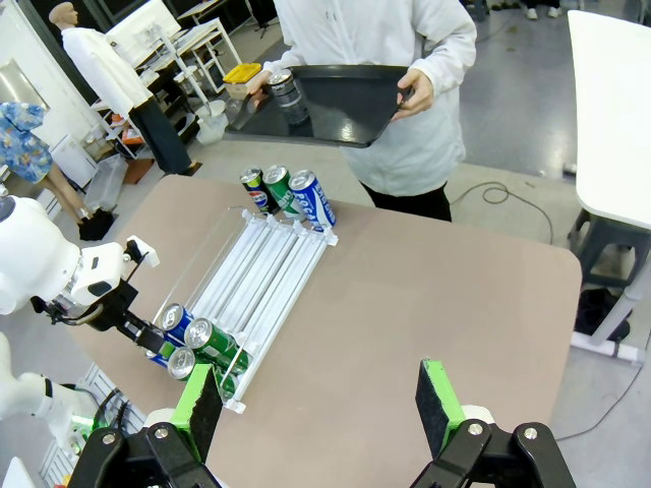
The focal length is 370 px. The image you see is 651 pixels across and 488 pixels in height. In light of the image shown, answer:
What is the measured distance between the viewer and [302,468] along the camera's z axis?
21.27 inches

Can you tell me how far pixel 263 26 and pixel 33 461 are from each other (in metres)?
5.081

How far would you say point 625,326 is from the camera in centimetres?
97.3

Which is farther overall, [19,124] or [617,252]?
[19,124]

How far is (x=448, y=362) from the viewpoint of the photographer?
1.730 feet

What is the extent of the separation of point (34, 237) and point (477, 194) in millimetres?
1781

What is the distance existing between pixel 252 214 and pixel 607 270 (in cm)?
117.6

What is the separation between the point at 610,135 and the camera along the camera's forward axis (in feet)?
1.790

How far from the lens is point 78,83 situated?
10.267 feet

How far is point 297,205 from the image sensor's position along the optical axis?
752 millimetres

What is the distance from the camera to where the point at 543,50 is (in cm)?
215.8

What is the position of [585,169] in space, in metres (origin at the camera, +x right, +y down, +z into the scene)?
(0.487, -0.158, 0.546)

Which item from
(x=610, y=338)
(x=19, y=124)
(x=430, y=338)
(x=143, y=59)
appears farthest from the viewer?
(x=143, y=59)

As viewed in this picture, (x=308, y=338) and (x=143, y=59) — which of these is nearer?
(x=308, y=338)

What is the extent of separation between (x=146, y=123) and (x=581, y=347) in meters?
2.513

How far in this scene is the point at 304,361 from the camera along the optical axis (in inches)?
25.72

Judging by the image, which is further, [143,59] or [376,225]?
[143,59]

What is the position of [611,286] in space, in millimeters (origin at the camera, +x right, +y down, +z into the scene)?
(902, 95, 894)

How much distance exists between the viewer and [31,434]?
171.1 centimetres

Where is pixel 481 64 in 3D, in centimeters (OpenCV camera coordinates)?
(118.4, -140.0, 229.6)

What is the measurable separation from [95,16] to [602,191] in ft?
15.203

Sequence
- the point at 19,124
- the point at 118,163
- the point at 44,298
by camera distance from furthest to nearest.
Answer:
the point at 118,163 → the point at 19,124 → the point at 44,298

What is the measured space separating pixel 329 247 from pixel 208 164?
235.0 cm
